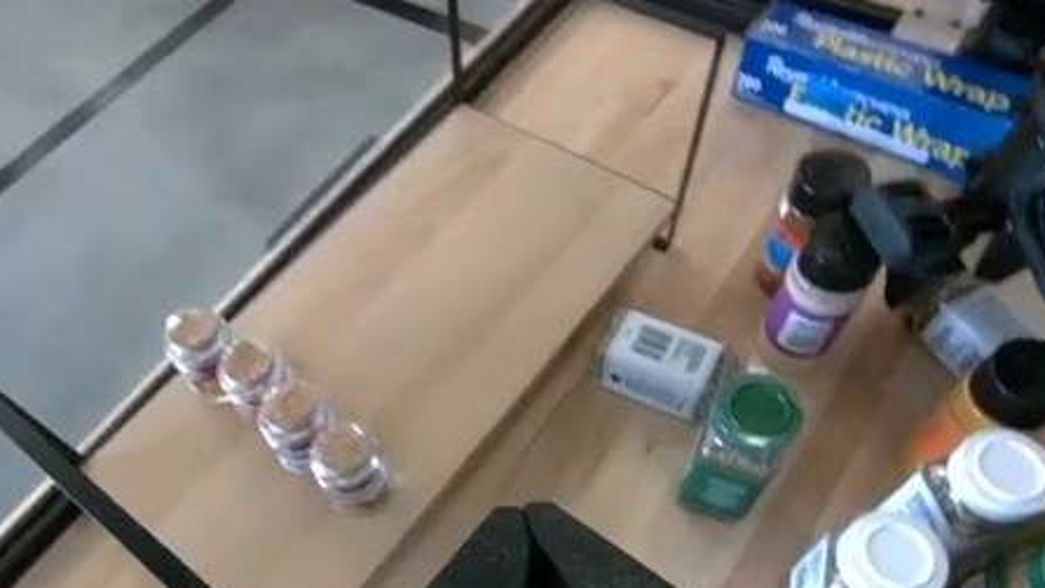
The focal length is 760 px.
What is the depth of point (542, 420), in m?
0.524
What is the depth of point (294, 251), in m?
0.598
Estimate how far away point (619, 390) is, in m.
0.521
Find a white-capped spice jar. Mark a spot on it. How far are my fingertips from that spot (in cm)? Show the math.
Where the fingertips would meet: at (515, 542), depth ≈ 11.0 cm
White-capped spice jar: at (973, 495), depth ≈ 36.7 cm
Ahead = object depth - fingertip depth = 36.7 - 11.0 = 25.7 cm
Right of the fingertips ≈ 24.8 cm
Down from the fingertips ≈ 2.3 cm
Distance = √(ahead² + right² + down²) = √(25.7² + 24.8² + 2.3²) = 35.8 cm
